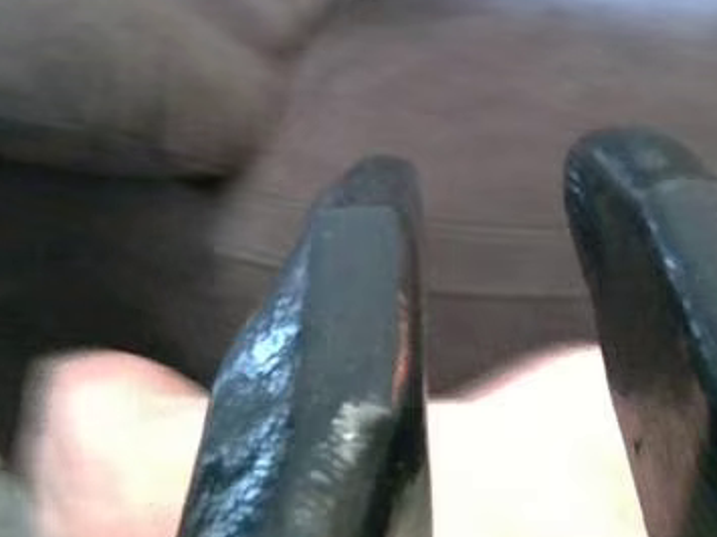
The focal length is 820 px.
<question>Which has more distance from the camera: pixel [273, 136] or pixel [106, 160]?</question>
<answer>Pixel [273, 136].</answer>
<question>I'd like the distance from the camera to pixel [465, 99]. In centimetres, please.</question>
<answer>51.5 cm.</answer>
<question>Estimate how far pixel [273, 136] lies from pixel [465, 99] in the physical scene. In centimetres, please.</question>
<answer>approx 12.6 cm</answer>
